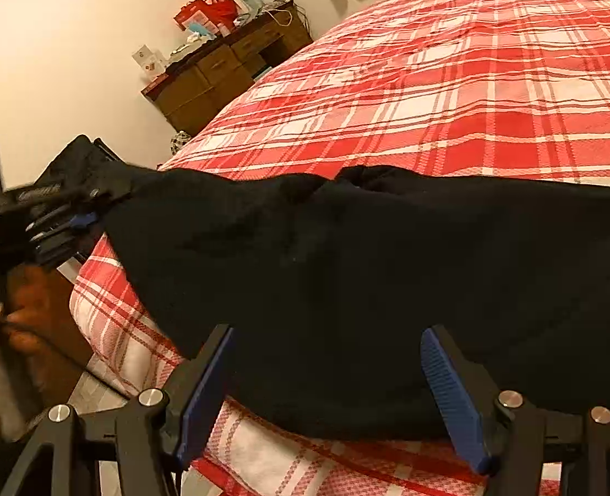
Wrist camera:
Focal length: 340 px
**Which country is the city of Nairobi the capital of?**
Nairobi is the capital of Kenya.

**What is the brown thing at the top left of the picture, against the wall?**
It is a piece of wooden furniture with drawers, like a desk or dresser.

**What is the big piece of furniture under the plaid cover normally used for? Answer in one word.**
Sleeping

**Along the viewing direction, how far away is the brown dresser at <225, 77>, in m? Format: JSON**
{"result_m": 1.722}

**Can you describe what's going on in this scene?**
A dark piece of fabric is stretched out over a surface covered in red and white plaid cloth, with a gripper's two blue-padded fingers open in front of it. Another dark gripper-like device is at the left edge, near the end of the fabric. Wooden furniture with drawers stands against a pale wall in the background.

